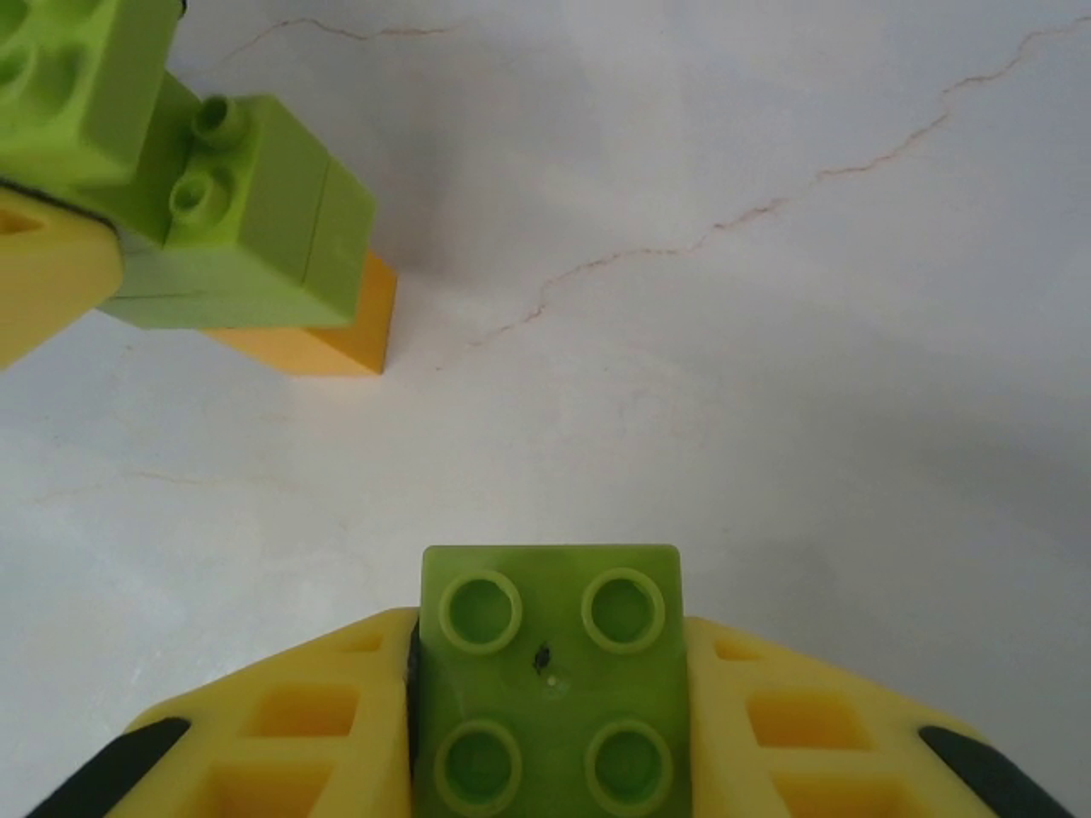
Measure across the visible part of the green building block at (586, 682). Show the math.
True span ~ 3.0 cm
Opposite edges: (416, 682), (686, 682)
Span in the image = 686 - 416 = 270 px
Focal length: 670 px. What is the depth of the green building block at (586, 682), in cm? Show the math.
Distance = focal length * true span / span in the image = 670 * 3.0 / 270 = 7.4 cm
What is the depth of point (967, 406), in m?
0.14
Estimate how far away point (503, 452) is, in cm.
17.3
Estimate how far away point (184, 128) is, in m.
0.12
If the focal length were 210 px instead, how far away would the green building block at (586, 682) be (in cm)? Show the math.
Distance = focal length * true span / span in the image = 210 * 3.0 / 270 = 2.3 cm
